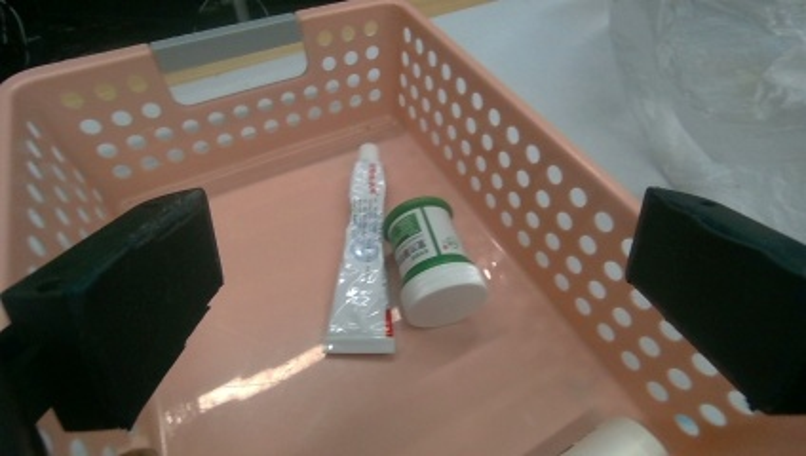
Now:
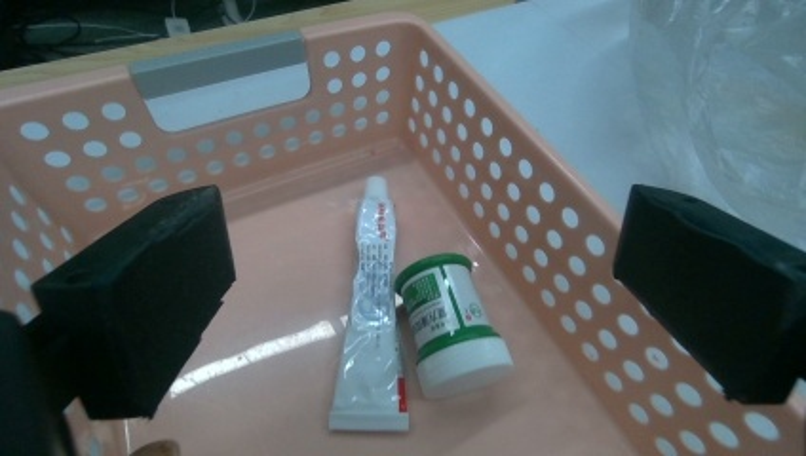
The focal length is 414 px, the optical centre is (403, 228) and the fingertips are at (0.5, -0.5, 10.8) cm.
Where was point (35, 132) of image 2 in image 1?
[72, 101]
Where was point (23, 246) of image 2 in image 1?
[64, 195]
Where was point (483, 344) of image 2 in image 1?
[457, 268]
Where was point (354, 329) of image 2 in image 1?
[346, 268]
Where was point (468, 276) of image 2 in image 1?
[448, 217]
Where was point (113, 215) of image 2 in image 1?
[137, 181]
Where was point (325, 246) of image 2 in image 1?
[322, 206]
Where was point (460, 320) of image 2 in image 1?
[438, 249]
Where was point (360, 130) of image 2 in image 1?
[354, 106]
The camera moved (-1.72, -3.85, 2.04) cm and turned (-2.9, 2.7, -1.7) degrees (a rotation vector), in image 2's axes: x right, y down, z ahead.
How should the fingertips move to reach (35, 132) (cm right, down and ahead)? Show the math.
Match in image 1: (72, 101)
Lens distortion: small
With the camera's turn undone = (72, 101) rotated by (2.9, -2.7, 1.7) degrees = (37, 61)
Disparity in y = 61 - 132 = -71 px
Pixels from centre = 61 - 228 = -167 px
Depth = (focal length × move down - pixels from centre × move ahead) / disparity = (414 × (-3.85) - (-167) × 2.04) / (-71) = (-1593.9 - (-340.68)) / (-71) = -1253.22 / (-71) = 17.7 cm
Right of the camera ≈ -15.9 cm
Down from the camera ≈ -4.2 cm
Offset = (right, down, depth) - fingertips = (-15.9, -4.2, 17.7) - (0.5, -0.5, 10.8) = (-16.4, -3.7, 6.9) cm
Between the fingers? no
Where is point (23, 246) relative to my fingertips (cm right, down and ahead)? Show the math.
Match in image 1: (64, 195)
Lens distortion: small
With the camera's turn undone = (64, 195) rotated by (2.9, -2.7, 1.7) degrees = (29, 161)
Disparity in y = 161 - 246 = -85 px
Pixels from centre = 161 - 228 = -67 px
Depth = (focal length × move down - pixels from centre × move ahead) / disparity = (414 × (-3.85) - (-67) × 2.04) / (-85) = (-1593.9 - (-136.68)) / (-85) = -1457.22 / (-85) = 17.1 cm
Right of the camera ≈ -15.9 cm
Down from the camera ≈ 0.7 cm
Offset = (right, down, depth) - fingertips = (-15.9, 0.7, 17.1) - (0.5, -0.5, 10.8) = (-16.4, 1.2, 6.3) cm
Between the fingers? no
